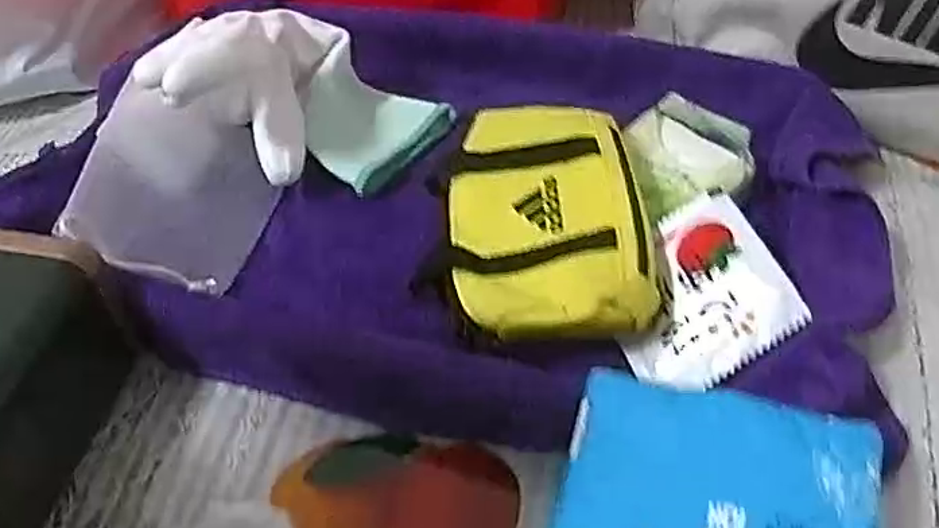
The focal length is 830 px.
Across, is the yellow pouch bigger than 4 cm? (Y/N)
Y

